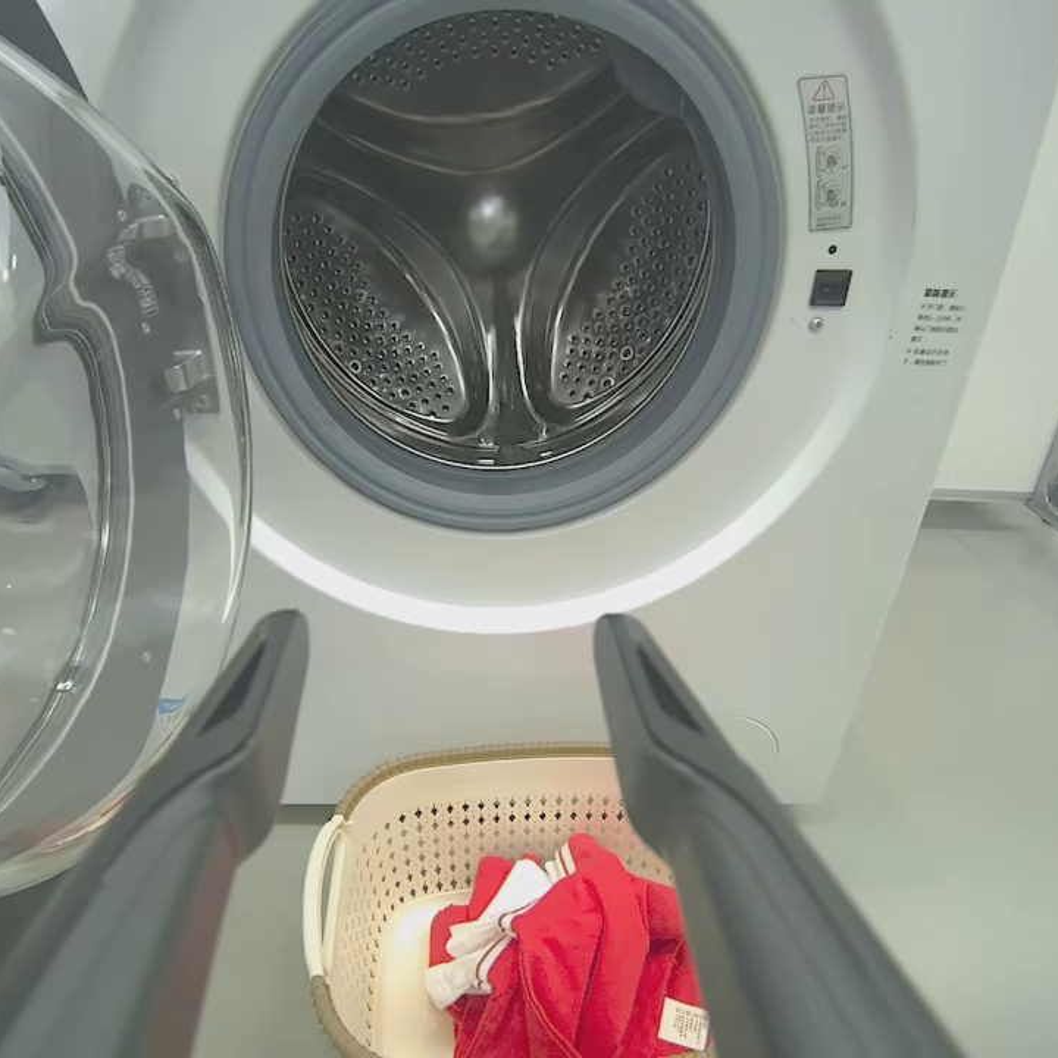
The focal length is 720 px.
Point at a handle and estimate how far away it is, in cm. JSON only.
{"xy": [318, 913], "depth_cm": 39.2}
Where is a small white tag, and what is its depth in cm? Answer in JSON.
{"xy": [682, 1019], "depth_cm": 42.2}
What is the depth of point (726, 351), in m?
0.43
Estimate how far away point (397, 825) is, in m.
0.51
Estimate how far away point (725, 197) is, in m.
0.40
